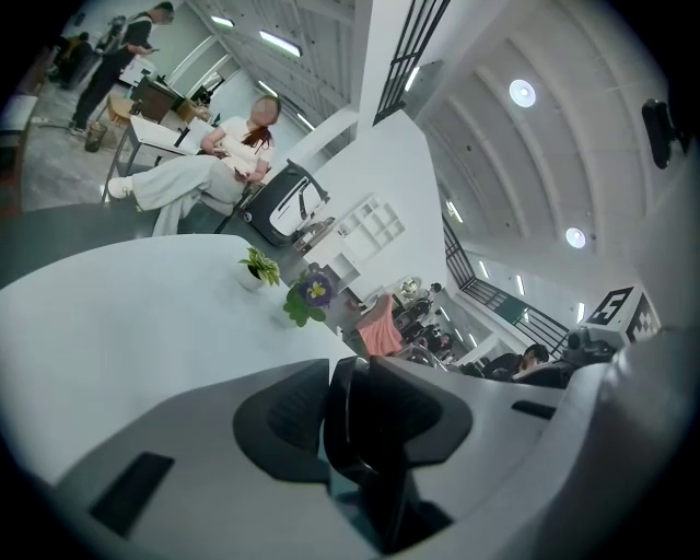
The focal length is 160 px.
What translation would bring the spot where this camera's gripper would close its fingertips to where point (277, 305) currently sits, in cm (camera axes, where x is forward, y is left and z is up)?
(25.3, 16.9, -1.8)

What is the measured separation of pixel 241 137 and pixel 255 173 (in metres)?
0.278

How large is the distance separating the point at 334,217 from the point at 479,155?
5.298m

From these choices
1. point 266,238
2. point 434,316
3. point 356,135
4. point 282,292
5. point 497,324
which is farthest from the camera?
point 434,316

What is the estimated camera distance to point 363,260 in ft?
11.726

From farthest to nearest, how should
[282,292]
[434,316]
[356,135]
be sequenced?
1. [434,316]
2. [356,135]
3. [282,292]

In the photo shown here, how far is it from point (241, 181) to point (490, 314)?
5910 mm

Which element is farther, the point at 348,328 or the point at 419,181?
the point at 419,181

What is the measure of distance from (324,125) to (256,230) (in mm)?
1947

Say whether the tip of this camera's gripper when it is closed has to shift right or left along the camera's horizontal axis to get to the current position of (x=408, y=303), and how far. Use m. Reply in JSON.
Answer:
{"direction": "right", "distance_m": 1.441}

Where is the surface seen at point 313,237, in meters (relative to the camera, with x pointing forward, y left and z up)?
(3.009, 0.622, 0.688)

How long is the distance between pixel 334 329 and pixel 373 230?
215.2cm

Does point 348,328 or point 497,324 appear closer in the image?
point 348,328

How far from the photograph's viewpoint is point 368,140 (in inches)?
112.60

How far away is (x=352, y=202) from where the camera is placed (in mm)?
3215

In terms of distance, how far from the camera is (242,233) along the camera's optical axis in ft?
5.929

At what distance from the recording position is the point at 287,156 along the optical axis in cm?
213.2

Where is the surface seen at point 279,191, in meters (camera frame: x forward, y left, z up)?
(1.938, 0.874, 1.077)

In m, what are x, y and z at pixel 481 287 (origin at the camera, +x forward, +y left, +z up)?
(4.990, -4.854, -0.448)

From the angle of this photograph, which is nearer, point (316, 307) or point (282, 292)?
point (316, 307)

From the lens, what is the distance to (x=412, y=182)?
3083mm

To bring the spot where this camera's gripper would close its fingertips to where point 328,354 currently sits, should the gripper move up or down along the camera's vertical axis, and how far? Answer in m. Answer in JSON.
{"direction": "down", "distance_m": 0.146}

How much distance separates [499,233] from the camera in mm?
5245

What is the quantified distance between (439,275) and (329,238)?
2827 millimetres

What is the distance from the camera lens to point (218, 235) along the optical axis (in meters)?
0.338

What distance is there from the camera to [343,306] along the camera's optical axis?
2.998 m

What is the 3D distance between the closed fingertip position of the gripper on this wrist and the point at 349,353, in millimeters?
412
